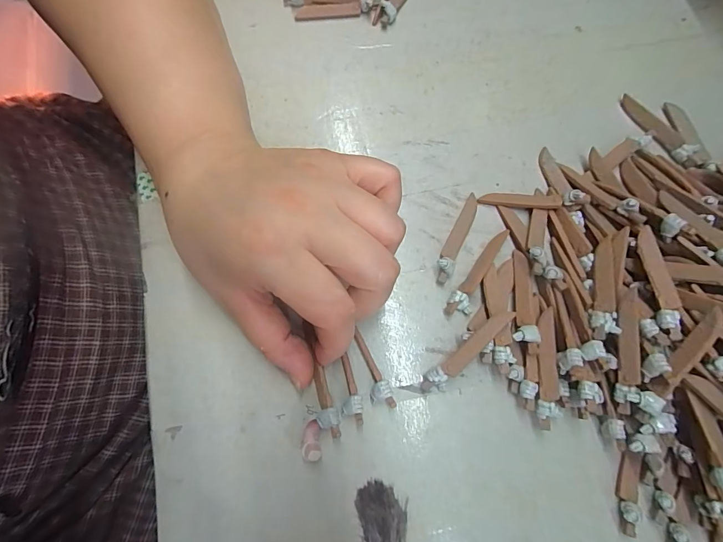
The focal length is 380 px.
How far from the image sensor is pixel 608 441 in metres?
0.191

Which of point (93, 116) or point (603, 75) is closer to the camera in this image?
point (603, 75)

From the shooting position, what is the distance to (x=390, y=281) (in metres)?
0.158

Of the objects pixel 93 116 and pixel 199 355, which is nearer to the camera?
pixel 199 355

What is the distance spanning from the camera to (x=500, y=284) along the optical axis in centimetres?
20.4

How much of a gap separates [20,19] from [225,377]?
165.4 centimetres

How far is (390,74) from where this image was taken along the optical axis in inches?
9.92

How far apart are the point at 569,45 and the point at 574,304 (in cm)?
18.5

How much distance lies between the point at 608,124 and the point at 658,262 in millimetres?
106

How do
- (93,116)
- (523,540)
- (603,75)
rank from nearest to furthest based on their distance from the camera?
(523,540)
(603,75)
(93,116)

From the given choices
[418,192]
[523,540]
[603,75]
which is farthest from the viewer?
[603,75]

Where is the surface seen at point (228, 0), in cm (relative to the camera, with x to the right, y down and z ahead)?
(-9.4, -19.0, 26.4)

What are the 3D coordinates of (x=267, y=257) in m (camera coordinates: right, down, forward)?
(-0.036, -0.005, 0.146)

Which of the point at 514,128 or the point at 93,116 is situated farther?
the point at 93,116

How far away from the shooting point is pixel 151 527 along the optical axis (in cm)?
30.1

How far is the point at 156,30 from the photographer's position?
18.3 centimetres

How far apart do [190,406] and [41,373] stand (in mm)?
132

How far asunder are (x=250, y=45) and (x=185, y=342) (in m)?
0.200

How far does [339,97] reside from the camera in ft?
0.809

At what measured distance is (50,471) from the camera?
259 millimetres

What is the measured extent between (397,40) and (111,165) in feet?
0.935

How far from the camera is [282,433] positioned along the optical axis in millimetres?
191

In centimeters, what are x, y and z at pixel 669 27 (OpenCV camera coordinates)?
(21.3, -16.8, 26.0)
